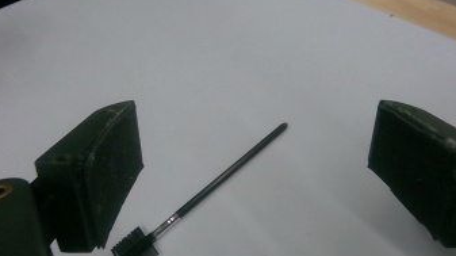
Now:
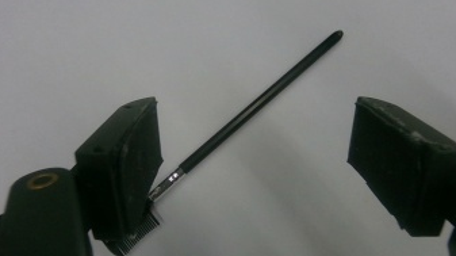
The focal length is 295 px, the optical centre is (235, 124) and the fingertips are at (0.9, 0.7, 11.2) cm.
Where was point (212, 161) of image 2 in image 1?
[203, 208]
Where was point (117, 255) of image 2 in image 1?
out of view
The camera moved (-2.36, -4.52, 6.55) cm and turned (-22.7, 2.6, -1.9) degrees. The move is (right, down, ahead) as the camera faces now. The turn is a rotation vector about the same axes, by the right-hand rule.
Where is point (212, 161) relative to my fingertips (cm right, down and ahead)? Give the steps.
Same point in image 1: (203, 208)
Lens distortion: small
Without the rotation = (203, 208) rotated by (22.7, -2.6, 1.9) degrees = (190, 88)
Disparity in y = 88 - 161 = -73 px
Pixels from centre = 88 - 124 = -36 px
Depth = (focal length · move down - pixels from centre · move ahead) / disparity = (295 · (-4.52) - (-36) · 6.55) / (-73) = (-1333.4 - (-235.8)) / (-73) = -1097.6 / (-73) = 15.0 cm
Right of the camera = (x - centre x) · depth / focal length = (212 - 235) · 15.0 / 295 = -1.2 cm
Down from the camera = (y - centre y) · depth / focal length = (161 - 124) · 15.0 / 295 = 1.9 cm
From the fingertips = (right, down, depth) - fingertips = (-1.2, 1.9, 15.0) - (0.9, 0.7, 11.2) = (-2.1, 1.2, 3.8) cm
Is that point where the fingertips would close? no
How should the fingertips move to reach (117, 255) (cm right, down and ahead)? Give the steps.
Same point in image 1: out of view, so can't triangulate
Depth by eye ≈ 14.0 cm
Right of the camera = (x - centre x) · depth / focal length = (117 - 235) · 14.0 / 295 = -5.6 cm
Down from the camera = (y - centre y) · depth / focal length = (255 - 124) · 14.0 / 295 = 6.2 cm
From the fingertips = (right, down, depth) - fingertips = (-5.6, 6.2, 14.0) - (0.9, 0.7, 11.2) = (-6.5, 5.5, 2.8) cm
Is that point where the fingertips would close? no
